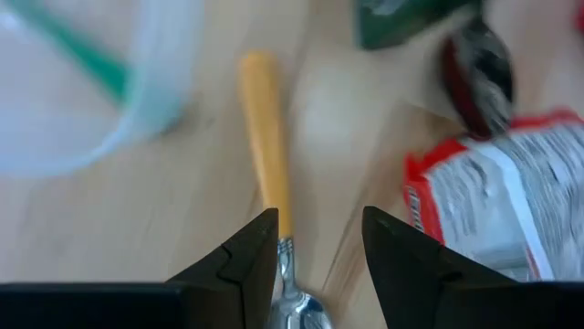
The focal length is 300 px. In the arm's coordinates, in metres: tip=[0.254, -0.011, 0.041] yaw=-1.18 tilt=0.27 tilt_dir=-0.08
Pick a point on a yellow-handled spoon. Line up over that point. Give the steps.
Yellow-handled spoon: at (297, 312)
Going straight down, the gripper lands at: (300, 189)
Offset right in the image ≈ -0.003 m
Offset up in the image ≈ -0.069 m
Image right, in the arm's axes = (cos(yaw), sin(yaw)) = (cos(-1.18), sin(-1.18)) = (0.381, -0.925)
Image up, in the arm's axes = (-sin(yaw), cos(yaw)) = (0.925, 0.381)
Move = offset right × image right + offset up × image up = -0.003 × (0.381, -0.925) + (-0.069) × (0.925, 0.381) = (-0.065, -0.024) m
Goal = tip + move = (0.254, -0.011) + (-0.065, -0.024) = (0.189, -0.035) m
Distance to move = √((-0.065)² + (-0.024)²) = 0.069 m
Lined up before moving (within 0.02 m)? 0.069 ≥ 0.02, so no
